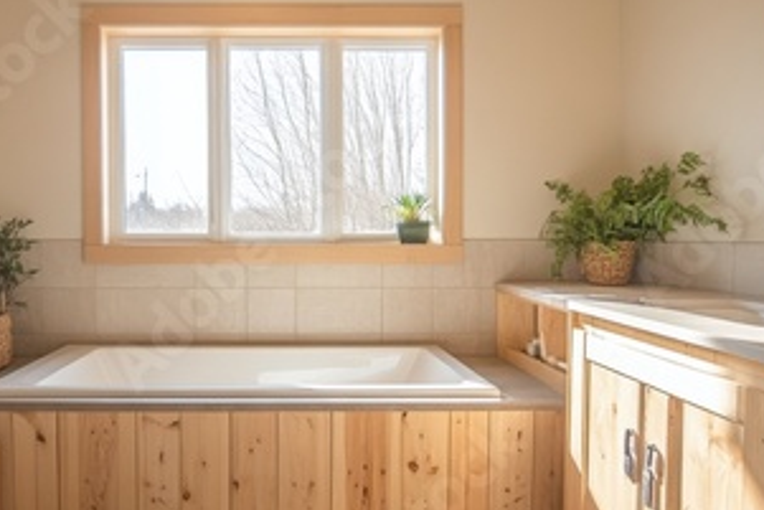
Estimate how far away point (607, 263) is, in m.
2.439
